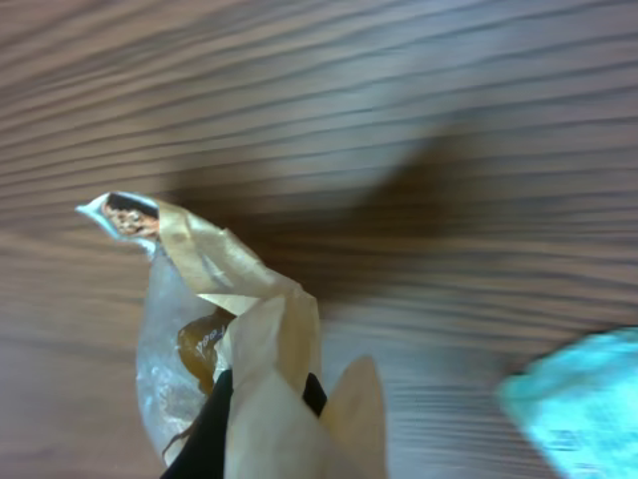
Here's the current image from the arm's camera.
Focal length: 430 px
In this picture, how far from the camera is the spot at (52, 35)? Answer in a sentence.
The camera's distance to the spot at (52, 35) comes out to 8.1 inches.
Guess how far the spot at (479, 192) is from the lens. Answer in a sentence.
The spot at (479, 192) has a depth from the camera of 7.2 inches.
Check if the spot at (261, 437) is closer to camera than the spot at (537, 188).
Yes
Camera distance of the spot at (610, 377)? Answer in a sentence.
The spot at (610, 377) sits 7.0 inches from the camera.
